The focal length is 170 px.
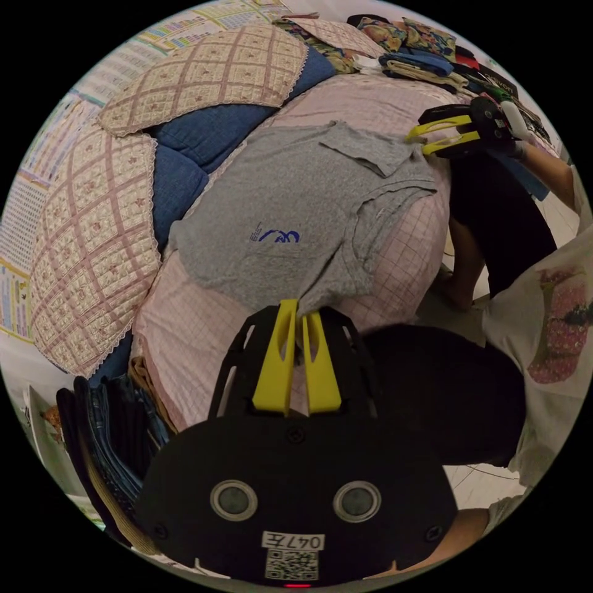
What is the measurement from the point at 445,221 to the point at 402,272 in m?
0.18

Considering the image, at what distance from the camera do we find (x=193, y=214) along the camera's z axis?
46.2 centimetres

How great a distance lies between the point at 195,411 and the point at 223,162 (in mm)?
834

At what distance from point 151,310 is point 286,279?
0.50 metres

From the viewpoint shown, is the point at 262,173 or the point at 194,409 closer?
the point at 194,409

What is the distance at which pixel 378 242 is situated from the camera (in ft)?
0.80

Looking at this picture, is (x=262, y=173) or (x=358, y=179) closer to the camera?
(x=358, y=179)

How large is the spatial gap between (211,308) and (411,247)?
0.40 metres

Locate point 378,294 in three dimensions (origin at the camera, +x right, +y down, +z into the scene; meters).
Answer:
(0.116, -0.012, 0.237)

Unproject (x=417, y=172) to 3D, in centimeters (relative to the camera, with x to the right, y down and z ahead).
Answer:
(22.3, -24.5, 22.6)

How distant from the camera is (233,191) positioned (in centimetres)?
40.2

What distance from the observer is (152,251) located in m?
0.45

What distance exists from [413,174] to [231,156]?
636 millimetres

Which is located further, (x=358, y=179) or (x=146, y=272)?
(x=146, y=272)

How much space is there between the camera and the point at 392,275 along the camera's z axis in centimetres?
23.9

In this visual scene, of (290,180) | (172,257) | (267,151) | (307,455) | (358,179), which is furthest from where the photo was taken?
(172,257)

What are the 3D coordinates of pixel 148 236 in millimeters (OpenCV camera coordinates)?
(-501, -220, 421)

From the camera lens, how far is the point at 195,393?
318 mm

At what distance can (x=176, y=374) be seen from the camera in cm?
35.2

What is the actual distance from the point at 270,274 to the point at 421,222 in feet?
0.92

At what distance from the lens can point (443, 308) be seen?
0.72m

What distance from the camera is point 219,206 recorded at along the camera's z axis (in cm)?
40.9

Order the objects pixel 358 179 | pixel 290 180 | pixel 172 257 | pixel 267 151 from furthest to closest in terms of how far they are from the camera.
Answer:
1. pixel 172 257
2. pixel 267 151
3. pixel 290 180
4. pixel 358 179
